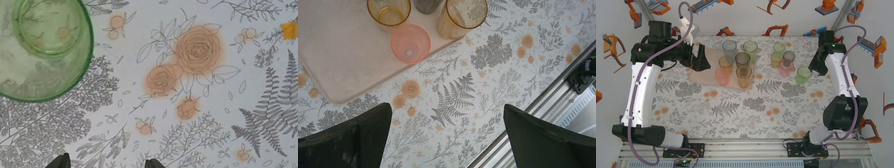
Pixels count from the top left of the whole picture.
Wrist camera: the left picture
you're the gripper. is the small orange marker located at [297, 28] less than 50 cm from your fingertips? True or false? True
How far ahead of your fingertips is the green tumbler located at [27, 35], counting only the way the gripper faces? 16.4 cm
